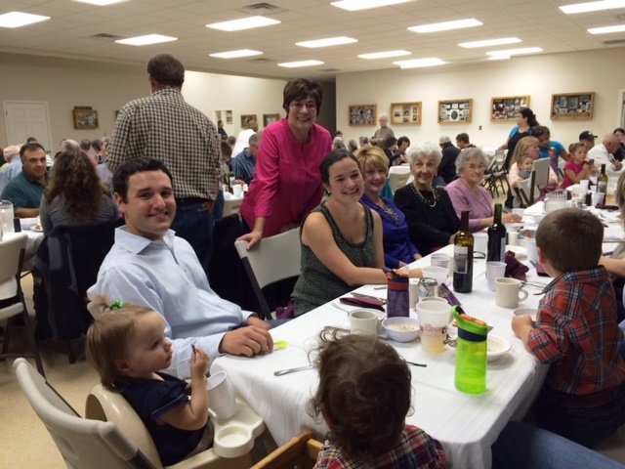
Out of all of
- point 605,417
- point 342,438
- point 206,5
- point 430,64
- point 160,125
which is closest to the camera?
point 342,438

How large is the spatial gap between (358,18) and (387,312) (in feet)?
22.5

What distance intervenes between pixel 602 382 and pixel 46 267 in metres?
2.83

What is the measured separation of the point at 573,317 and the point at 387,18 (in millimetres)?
7150

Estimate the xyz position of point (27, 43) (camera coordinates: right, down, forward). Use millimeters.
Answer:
(-4899, -3286, 8742)

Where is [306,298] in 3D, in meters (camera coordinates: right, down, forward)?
(-0.03, 0.28, 2.19)

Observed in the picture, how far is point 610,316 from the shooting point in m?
1.43

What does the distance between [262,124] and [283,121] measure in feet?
45.1

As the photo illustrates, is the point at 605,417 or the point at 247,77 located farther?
the point at 247,77

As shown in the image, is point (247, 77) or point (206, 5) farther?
point (247, 77)

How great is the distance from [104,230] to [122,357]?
1955mm

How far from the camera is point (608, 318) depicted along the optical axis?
1.42 metres

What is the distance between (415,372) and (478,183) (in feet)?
8.17

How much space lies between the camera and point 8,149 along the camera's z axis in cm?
627

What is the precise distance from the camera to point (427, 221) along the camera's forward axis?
3119mm

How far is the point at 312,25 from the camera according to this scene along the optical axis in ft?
26.2

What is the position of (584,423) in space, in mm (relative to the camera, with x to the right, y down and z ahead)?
(765, 531, 1429)

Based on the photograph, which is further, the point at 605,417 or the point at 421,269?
the point at 421,269

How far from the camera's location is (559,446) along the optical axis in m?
1.28

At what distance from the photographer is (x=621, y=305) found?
2510 millimetres

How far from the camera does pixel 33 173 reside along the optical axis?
13.4 feet

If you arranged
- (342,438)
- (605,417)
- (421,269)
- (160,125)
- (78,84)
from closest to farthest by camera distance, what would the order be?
(342,438) < (605,417) < (421,269) < (160,125) < (78,84)

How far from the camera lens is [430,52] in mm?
11102
